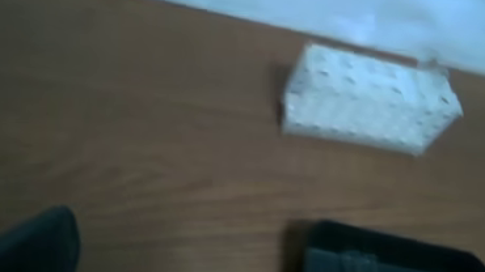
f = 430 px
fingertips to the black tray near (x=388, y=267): 36.0 centimetres
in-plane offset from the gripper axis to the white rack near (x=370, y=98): right: 7.2 centimetres, down: 14.6 centimetres
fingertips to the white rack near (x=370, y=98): 36.5 centimetres
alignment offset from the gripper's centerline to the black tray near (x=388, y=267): right: 8.9 centimetres, down: 27.2 centimetres
